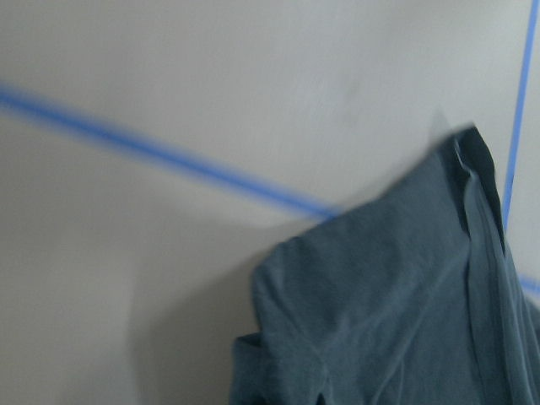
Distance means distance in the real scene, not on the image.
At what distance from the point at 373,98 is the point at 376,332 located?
0.166m

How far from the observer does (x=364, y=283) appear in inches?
10.11

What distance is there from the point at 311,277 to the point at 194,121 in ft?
0.390

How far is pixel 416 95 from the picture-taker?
0.308 metres

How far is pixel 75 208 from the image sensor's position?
8.08 inches

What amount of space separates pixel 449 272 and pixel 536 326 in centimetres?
11.8

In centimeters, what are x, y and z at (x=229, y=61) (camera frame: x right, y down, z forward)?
(-2.6, -9.0, 24.5)

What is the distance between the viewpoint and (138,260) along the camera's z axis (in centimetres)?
21.6

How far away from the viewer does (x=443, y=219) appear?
307mm

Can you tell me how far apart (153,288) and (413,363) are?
0.193 metres

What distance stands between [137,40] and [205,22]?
0.142ft

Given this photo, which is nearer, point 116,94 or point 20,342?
point 20,342

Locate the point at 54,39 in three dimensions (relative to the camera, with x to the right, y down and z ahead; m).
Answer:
(-0.114, -0.087, 0.205)

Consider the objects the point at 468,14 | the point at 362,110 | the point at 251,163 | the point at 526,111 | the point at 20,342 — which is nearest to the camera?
the point at 20,342

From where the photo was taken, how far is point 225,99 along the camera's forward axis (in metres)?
0.243

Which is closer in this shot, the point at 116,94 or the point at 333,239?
the point at 116,94

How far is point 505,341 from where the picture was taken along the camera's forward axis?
0.311 metres

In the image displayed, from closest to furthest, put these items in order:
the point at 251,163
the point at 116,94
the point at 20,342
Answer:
1. the point at 20,342
2. the point at 116,94
3. the point at 251,163

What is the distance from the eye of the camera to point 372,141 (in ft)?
0.943

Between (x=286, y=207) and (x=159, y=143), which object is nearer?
(x=159, y=143)

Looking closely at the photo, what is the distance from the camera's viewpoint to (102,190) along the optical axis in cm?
21.1

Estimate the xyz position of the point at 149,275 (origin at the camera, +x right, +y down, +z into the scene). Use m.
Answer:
(-0.067, 0.039, 0.218)

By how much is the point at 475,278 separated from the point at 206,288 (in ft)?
0.717
